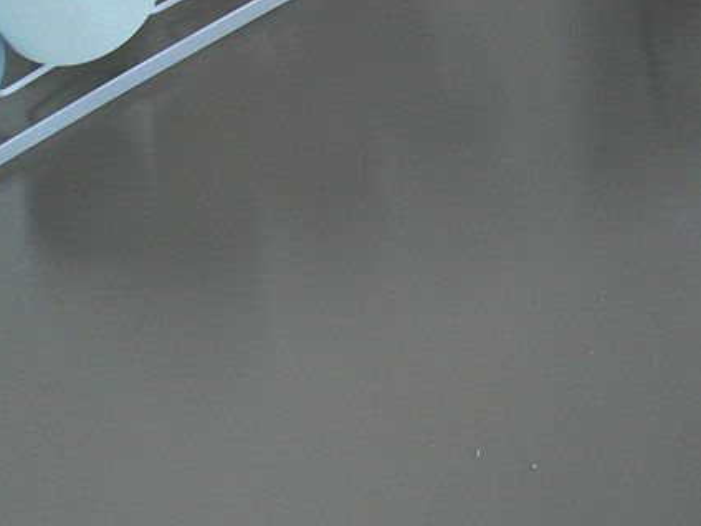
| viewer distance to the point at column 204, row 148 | 396 mm |
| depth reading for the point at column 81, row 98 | 392 mm |
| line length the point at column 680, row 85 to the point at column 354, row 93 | 163 mm |
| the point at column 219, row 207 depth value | 389 mm |
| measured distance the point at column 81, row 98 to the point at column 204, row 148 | 65 mm |
